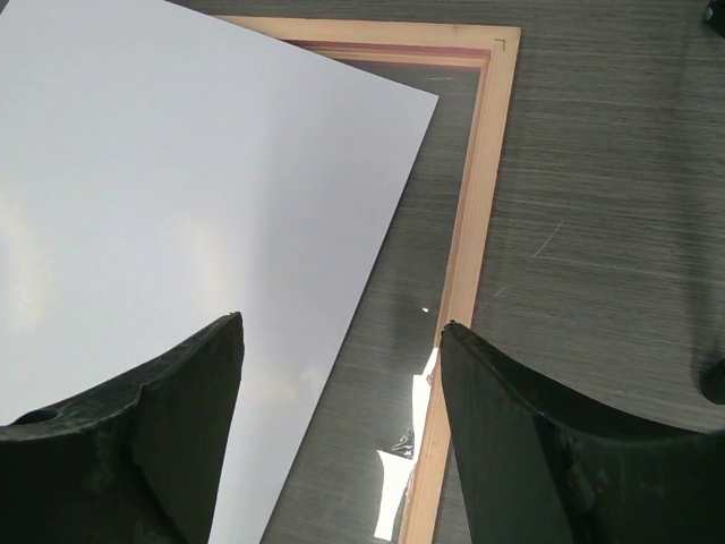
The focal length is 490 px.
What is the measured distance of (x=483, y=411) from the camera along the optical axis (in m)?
0.10

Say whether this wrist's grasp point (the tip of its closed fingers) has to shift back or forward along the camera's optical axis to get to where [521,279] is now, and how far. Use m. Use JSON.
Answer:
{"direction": "forward", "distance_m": 0.153}

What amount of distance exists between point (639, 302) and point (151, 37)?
0.38 metres

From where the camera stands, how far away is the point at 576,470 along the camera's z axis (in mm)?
61

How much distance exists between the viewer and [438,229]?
1.033ft

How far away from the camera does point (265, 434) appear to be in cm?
33.0

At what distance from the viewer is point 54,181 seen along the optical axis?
0.33m

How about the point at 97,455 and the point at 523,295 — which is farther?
the point at 523,295

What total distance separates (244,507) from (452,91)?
1.017 ft

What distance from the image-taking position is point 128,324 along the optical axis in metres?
0.34

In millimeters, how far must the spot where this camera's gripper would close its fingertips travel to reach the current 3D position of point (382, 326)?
172

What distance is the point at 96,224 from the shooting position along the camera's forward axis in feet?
1.11

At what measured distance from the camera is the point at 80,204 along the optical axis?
13.27 inches

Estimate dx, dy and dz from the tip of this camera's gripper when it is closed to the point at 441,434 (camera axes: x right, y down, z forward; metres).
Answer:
(0.056, 0.083, 0.153)

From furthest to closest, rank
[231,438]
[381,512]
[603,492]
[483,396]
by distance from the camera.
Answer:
[231,438] > [381,512] > [483,396] > [603,492]

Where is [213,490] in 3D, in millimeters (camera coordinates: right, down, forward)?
(-37, 54, 120)

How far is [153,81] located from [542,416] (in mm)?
365

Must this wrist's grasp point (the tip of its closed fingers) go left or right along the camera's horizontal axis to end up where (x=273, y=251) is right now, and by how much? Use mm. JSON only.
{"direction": "left", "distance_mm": 54}

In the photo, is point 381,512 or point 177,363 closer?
point 177,363

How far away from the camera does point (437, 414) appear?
0.30 metres

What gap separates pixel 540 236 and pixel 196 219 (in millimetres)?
229

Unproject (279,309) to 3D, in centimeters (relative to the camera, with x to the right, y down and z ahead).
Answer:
(-5.7, 2.6, 33.4)

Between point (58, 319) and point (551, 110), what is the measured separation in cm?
35.7

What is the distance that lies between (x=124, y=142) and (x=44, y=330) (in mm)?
144

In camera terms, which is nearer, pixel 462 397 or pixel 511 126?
pixel 462 397

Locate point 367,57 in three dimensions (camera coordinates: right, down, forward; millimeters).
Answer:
(3, -144, 329)

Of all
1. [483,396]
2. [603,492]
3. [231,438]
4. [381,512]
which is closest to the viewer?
[603,492]
